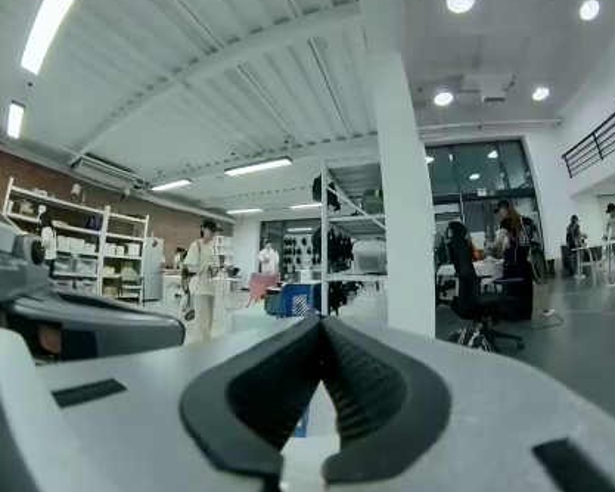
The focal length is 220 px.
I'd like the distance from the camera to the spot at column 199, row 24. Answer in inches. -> 45.4 inches.
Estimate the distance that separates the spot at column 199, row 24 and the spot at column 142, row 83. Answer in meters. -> 1.111 meters.
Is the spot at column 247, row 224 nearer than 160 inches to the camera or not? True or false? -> False.
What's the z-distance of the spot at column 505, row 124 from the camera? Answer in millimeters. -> 4683 millimeters.
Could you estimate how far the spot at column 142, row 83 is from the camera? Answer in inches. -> 67.9 inches.
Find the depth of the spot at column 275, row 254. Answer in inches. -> 231.5 inches.
